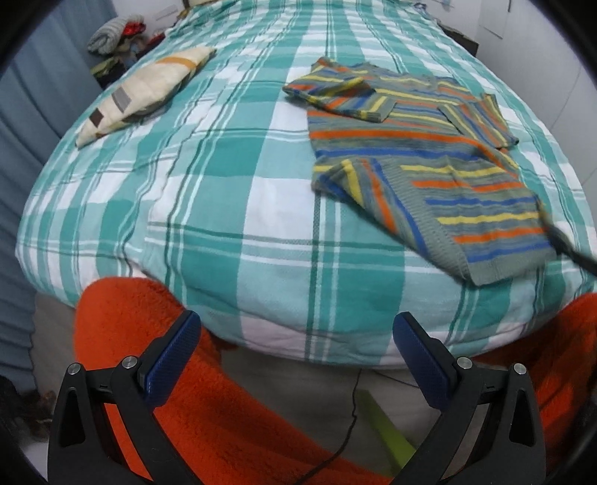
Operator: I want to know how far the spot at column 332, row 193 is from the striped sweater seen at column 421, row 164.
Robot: 11.4 cm
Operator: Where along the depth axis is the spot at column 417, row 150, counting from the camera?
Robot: 22.9 cm
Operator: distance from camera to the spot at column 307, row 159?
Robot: 23.7 cm
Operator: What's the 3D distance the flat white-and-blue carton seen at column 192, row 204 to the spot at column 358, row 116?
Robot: I can't answer that: there isn't a flat white-and-blue carton in the photo.
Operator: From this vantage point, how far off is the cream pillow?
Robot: 28.8 cm
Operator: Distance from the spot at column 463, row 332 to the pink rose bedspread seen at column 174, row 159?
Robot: I don't see any pink rose bedspread in this image.
